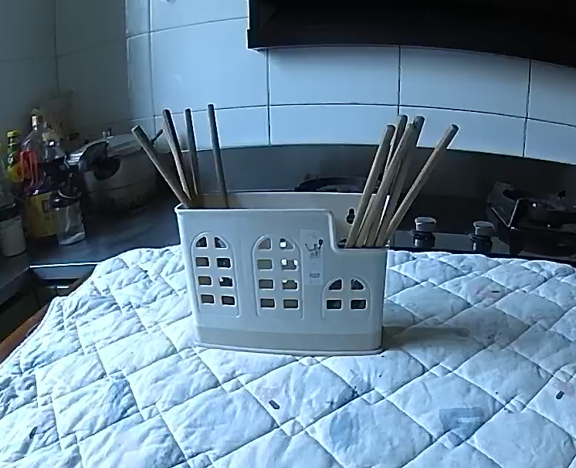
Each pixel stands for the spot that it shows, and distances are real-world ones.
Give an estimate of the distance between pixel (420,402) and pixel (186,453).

192 mm.

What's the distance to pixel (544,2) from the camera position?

915 mm.

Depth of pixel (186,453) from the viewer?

322 mm.

